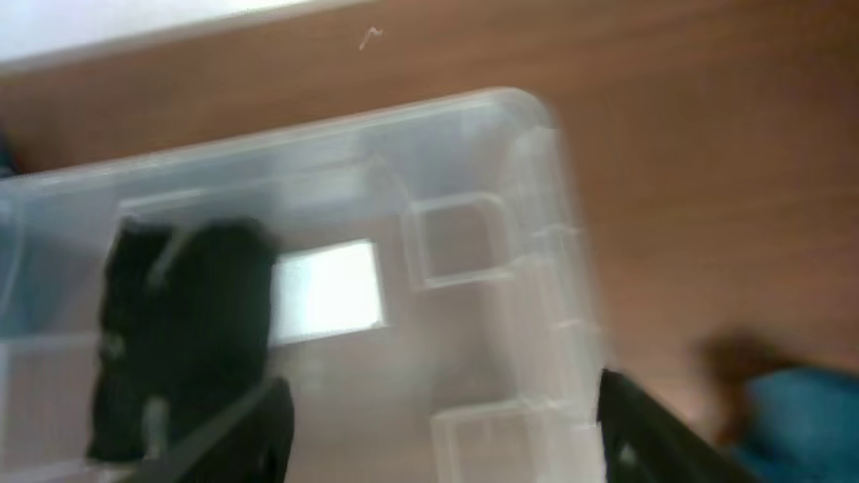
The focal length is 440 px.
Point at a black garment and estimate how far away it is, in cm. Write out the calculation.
Position in the image: (185, 303)
Edges: (102, 333), (266, 349)
Size in pixels = sqrt((266 - 102)^2 + (349 - 333)^2) = 165 px
Real size ≈ 11.8 cm
Depth = focal length * real size / size in pixels = 440 * 11.8 / 165 = 31.5 cm
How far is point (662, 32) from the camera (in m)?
0.412
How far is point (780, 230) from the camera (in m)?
0.357
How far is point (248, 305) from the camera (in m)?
0.332
